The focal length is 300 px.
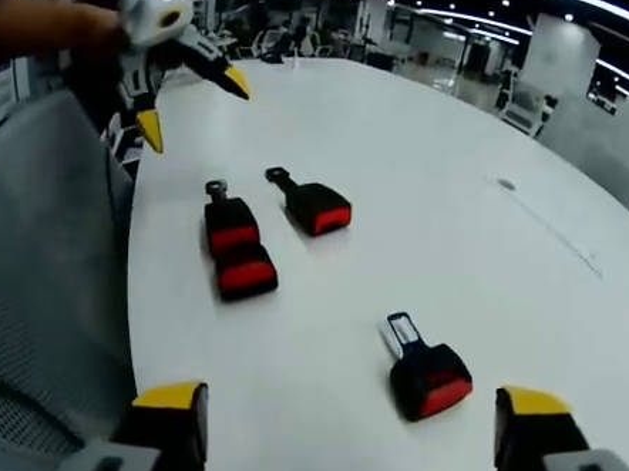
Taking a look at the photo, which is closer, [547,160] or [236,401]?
[236,401]

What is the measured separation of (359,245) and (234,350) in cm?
16.9

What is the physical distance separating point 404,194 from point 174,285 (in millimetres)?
318

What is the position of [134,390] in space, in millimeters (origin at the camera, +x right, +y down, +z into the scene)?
(-151, 122, 190)

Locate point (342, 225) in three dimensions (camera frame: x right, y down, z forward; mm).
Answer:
(30, -11, 331)

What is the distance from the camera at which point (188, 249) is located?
0.29 meters

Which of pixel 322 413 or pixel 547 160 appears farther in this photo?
pixel 547 160

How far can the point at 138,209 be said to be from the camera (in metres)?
0.34

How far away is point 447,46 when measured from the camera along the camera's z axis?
166.43 inches

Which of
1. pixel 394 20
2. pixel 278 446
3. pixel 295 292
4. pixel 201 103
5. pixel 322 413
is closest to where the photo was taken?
pixel 278 446

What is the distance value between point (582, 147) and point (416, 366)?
1.11 m

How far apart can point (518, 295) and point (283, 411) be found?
10.75 inches

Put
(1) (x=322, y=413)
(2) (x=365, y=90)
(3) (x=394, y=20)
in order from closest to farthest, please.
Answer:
(1) (x=322, y=413) < (2) (x=365, y=90) < (3) (x=394, y=20)

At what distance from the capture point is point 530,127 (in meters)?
2.06

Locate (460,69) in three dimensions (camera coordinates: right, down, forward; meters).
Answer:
(2.430, -2.944, 4.191)

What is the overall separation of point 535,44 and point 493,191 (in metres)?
5.00

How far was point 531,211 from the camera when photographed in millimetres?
430

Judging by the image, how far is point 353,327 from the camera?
9.36 inches

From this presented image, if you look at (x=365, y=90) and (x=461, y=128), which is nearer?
(x=461, y=128)

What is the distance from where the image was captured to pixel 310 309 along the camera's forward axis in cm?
25.0

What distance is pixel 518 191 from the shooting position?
48.0cm

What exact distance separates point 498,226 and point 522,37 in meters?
5.28

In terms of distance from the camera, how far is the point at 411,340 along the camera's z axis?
0.715 ft
